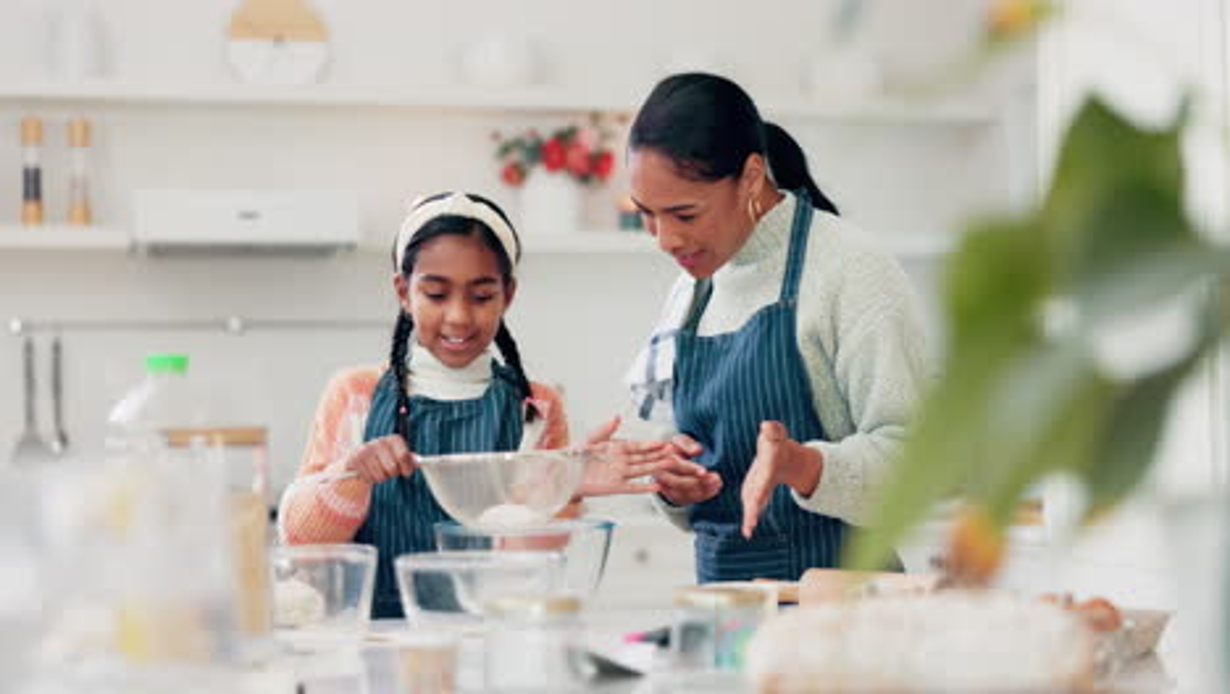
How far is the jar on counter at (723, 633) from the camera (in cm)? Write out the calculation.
Opposite edges: (675, 608), (775, 608)
Physical span ~ 7.8 cm
Apparent span = 775 - 675 = 100 px
Focal length ~ 1660 px
Distance = focal length * physical span / apparent span = 1660 * 7.8 / 100 = 129.5 cm
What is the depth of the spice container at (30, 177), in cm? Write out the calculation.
Opposite edges: (31, 116), (32, 225)
Physical span ~ 27.3 cm
Apparent span = sqrt((32 - 31)**2 + (225 - 116)**2) = 109 px
Distance = focal length * physical span / apparent span = 1660 * 27.3 / 109 = 415.8 cm
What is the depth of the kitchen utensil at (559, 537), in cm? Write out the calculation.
Opposite edges: (437, 549), (610, 549)
Physical span ~ 16.8 cm
Apparent span = 610 - 437 = 173 px
Distance = focal length * physical span / apparent span = 1660 * 16.8 / 173 = 161.2 cm
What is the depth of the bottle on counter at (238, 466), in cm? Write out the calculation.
Opposite edges: (115, 401), (270, 632)
Physical span ~ 24.0 cm
Apparent span = sqrt((270 - 115)**2 + (632 - 401)**2) = 278 px
Distance = focal length * physical span / apparent span = 1660 * 24.0 / 278 = 143.3 cm
